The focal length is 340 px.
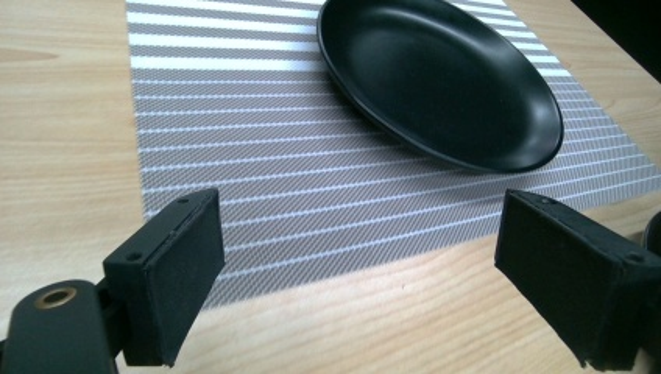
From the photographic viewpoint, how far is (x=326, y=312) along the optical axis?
163mm

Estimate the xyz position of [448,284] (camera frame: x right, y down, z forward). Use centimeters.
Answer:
(6.7, 5.5, 19.2)

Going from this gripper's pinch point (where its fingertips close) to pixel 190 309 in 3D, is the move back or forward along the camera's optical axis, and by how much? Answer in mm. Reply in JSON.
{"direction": "back", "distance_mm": 35}

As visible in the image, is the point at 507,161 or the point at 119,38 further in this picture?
the point at 507,161

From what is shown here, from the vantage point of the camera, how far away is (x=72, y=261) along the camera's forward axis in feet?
0.47

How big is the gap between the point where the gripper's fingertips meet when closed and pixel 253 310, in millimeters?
77

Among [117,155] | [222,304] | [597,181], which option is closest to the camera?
[222,304]

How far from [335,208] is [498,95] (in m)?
0.20

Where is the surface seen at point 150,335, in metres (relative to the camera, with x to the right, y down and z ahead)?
(-0.035, 0.029, 0.066)

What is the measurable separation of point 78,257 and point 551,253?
0.17 m

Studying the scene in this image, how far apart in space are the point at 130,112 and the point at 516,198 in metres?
0.19

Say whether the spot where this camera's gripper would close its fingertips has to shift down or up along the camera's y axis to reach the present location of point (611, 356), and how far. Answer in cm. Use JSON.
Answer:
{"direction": "down", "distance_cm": 2.6}

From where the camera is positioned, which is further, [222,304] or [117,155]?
[117,155]

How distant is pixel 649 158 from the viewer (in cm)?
34.7

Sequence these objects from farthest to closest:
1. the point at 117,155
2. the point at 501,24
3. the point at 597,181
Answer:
the point at 501,24 > the point at 597,181 > the point at 117,155

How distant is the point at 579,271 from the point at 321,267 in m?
0.12

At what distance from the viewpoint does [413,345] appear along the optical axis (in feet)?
0.55

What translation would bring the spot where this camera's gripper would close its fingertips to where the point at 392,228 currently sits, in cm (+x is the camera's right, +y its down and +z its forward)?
(2.7, 1.7, 8.6)

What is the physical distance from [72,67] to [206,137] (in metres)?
0.09

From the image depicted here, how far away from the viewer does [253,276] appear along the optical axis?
16.1 cm

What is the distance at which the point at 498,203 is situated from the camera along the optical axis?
0.24 meters

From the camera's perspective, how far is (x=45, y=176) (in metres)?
0.16

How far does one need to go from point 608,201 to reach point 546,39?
0.827 feet

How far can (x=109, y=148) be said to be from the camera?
0.565ft

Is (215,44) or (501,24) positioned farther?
(501,24)

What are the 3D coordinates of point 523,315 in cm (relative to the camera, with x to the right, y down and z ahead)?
(11.2, 7.5, 19.6)

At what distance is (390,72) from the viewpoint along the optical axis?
0.890 feet
